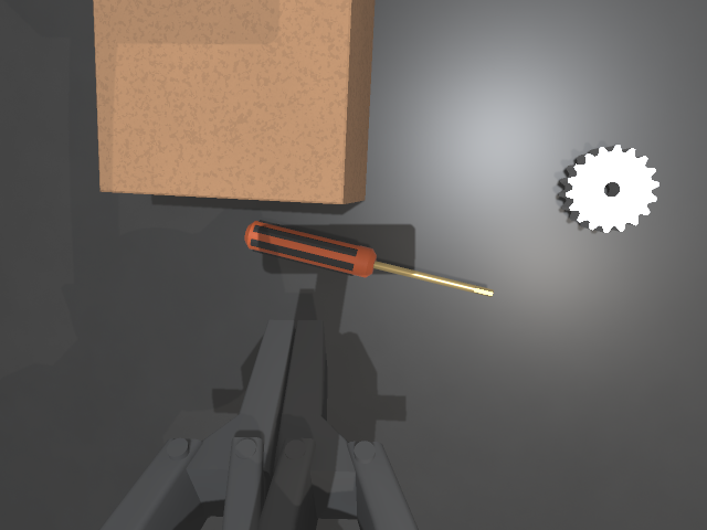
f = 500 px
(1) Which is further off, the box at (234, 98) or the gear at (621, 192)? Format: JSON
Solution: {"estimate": "gear"}
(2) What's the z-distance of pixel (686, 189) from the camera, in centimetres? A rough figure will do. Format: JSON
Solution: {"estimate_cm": 25}
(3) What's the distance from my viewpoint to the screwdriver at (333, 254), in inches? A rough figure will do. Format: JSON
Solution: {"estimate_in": 10}
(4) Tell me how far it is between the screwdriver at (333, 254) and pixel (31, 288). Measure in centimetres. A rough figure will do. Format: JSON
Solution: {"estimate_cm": 20}
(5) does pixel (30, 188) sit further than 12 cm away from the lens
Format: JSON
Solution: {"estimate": true}
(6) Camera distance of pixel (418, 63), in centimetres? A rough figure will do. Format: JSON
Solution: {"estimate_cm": 26}
